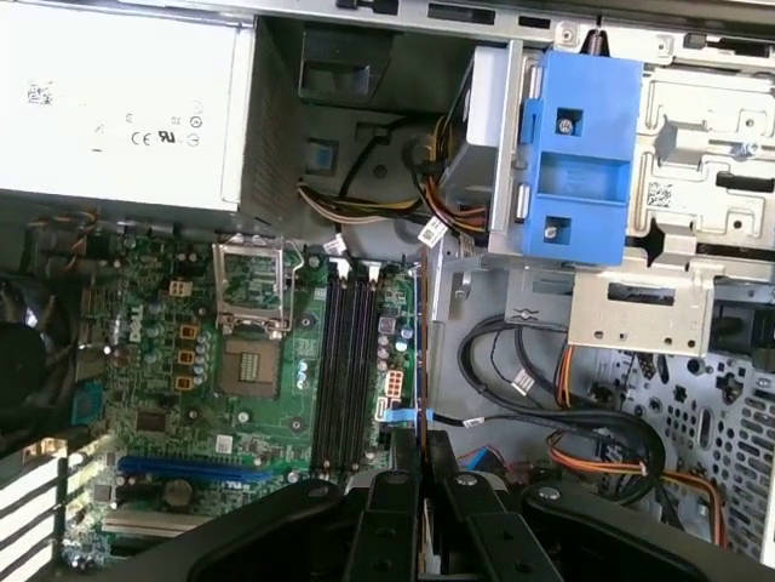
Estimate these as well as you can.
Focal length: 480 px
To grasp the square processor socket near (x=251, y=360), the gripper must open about 4.1 centimetres.
